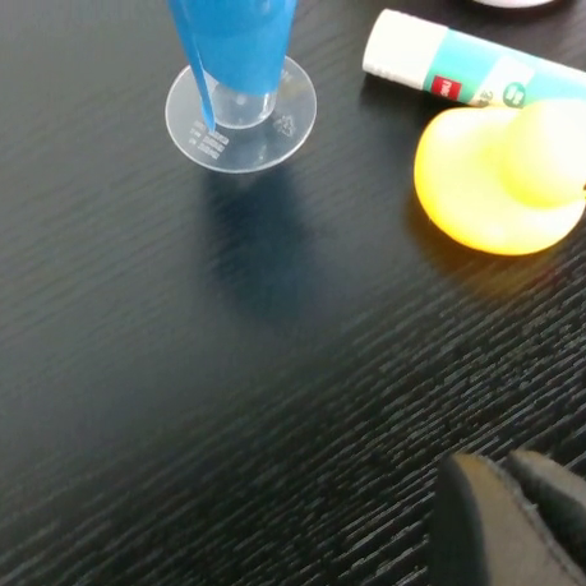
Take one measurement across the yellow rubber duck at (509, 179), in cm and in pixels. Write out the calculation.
Physical size: about 4.2 cm
Endpoints: (509, 109), (509, 254)
Size in pixels = 254 - 109 = 145 px
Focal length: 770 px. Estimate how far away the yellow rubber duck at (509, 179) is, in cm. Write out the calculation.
Depth = focal length * physical size / size in pixels = 770 * 4.2 / 145 = 22.3 cm
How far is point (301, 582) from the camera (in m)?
0.203
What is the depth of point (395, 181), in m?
0.253
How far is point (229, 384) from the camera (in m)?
0.229
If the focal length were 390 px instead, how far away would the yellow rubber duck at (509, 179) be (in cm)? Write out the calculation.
Depth = focal length * physical size / size in pixels = 390 * 4.2 / 145 = 11.3 cm
